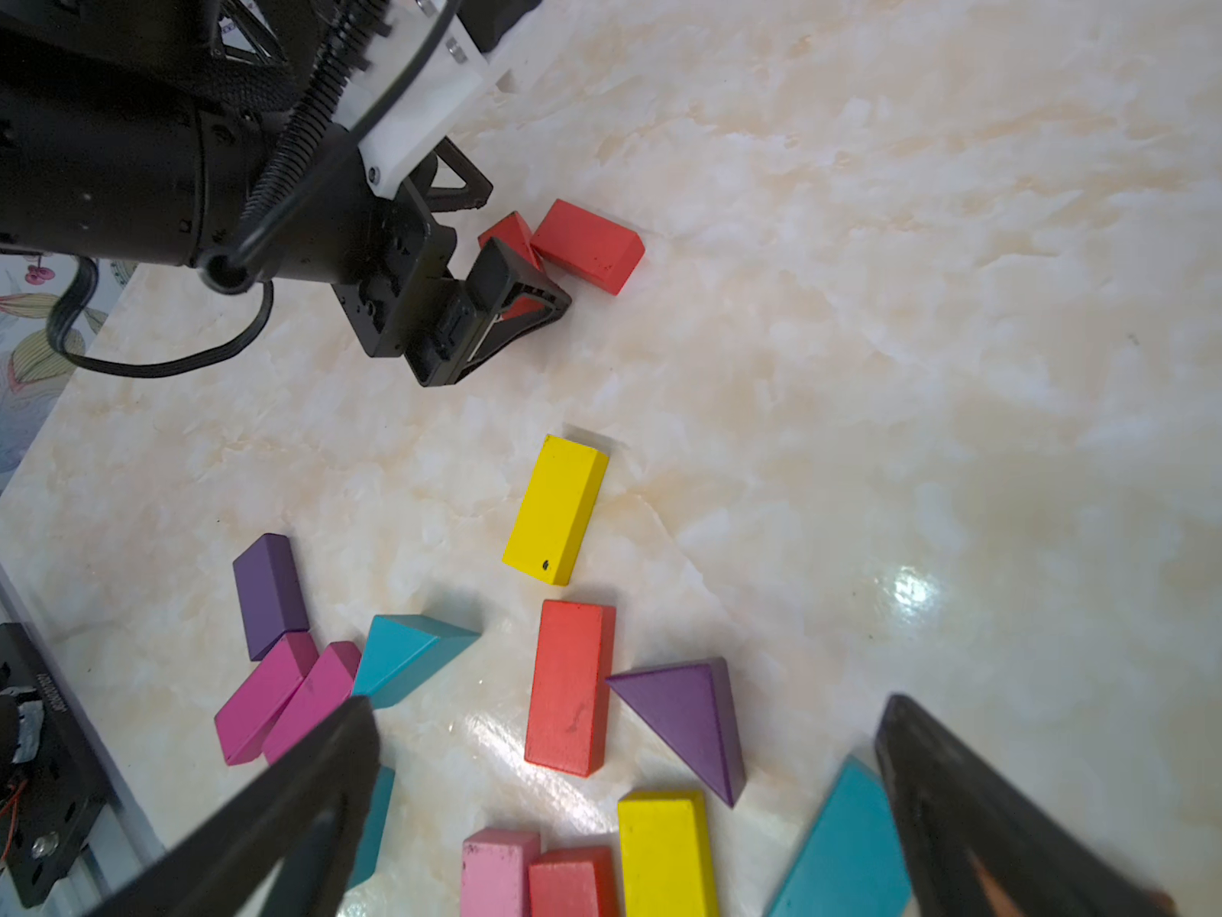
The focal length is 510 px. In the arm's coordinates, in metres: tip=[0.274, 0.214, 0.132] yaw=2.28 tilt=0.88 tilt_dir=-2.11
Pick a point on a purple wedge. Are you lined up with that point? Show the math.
Purple wedge: at (690, 718)
Where the gripper would land if it went straight down: (730, 691)
Gap right in the image ≈ -0.012 m
Gap up in the image ≈ -0.007 m
Image right, in the arm's axes = (cos(yaw), sin(yaw)) = (cos(2.28), sin(2.28)) = (-0.651, 0.759)
Image up, in the arm's axes = (-sin(yaw), cos(yaw)) = (-0.759, -0.651)
Move = gap right · image right + gap up · image up = -0.012 · (-0.651, 0.759) + (-0.007) · (-0.759, -0.651) = (0.013, -0.005) m
Goal = tip + move = (0.274, 0.214) + (0.013, -0.005) = (0.287, 0.209) m
Length of the move = √(0.013² + (-0.005)²) = 0.014 m
Lined up (within 0.02 m)? 0.014 < 0.02, so yes
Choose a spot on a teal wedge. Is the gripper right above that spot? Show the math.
Teal wedge: at (408, 656)
Where the gripper would land if it went straight down: (730, 691)
Gap right in the image ≈ -0.140 m
Gap up in the image ≈ 0.010 m
Image right, in the arm's axes = (cos(yaw), sin(yaw)) = (cos(2.28), sin(2.28)) = (-0.651, 0.759)
Image up, in the arm's axes = (-sin(yaw), cos(yaw)) = (-0.759, -0.651)
Move = gap right · image right + gap up · image up = -0.140 · (-0.651, 0.759) + 0.010 · (-0.759, -0.651) = (0.084, -0.113) m
Goal = tip + move = (0.274, 0.214) + (0.084, -0.113) = (0.358, 0.101) m
Length of the move = √(0.084² + (-0.113)²) = 0.141 m
Lined up (within 0.02 m)? 0.141 ≥ 0.02, so no
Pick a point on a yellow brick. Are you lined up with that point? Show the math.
Yellow brick: at (556, 508)
Where the gripper would land if it went straight down: (730, 691)
Gap right in the image ≈ -0.075 m
Gap up in the image ≈ 0.069 m
Image right, in the arm's axes = (cos(yaw), sin(yaw)) = (cos(2.28), sin(2.28)) = (-0.651, 0.759)
Image up, in the arm's axes = (-sin(yaw), cos(yaw)) = (-0.759, -0.651)
Move = gap right · image right + gap up · image up = -0.075 · (-0.651, 0.759) + 0.069 · (-0.759, -0.651) = (-0.004, -0.102) m
Goal = tip + move = (0.274, 0.214) + (-0.004, -0.102) = (0.270, 0.112) m
Length of the move = √((-0.004)² + (-0.102)²) = 0.102 m
Lined up (within 0.02 m)? 0.102 ≥ 0.02, so no
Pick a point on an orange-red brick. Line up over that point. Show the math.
Orange-red brick: at (572, 687)
Where the gripper would land if it went straight down: (730, 691)
Gap right in the image ≈ -0.065 m
Gap up in the image ≈ 0.000 m
Image right, in the arm's axes = (cos(yaw), sin(yaw)) = (cos(2.28), sin(2.28)) = (-0.651, 0.759)
Image up, in the arm's axes = (-sin(yaw), cos(yaw)) = (-0.759, -0.651)
Move = gap right · image right + gap up · image up = -0.065 · (-0.651, 0.759) + 0.000 · (-0.759, -0.651) = (0.042, -0.049) m
Goal = tip + move = (0.274, 0.214) + (0.042, -0.049) = (0.316, 0.165) m
Length of the move = √(0.042² + (-0.049)²) = 0.065 m
Lined up before moving (within 0.02 m)? 0.065 ≥ 0.02, so no
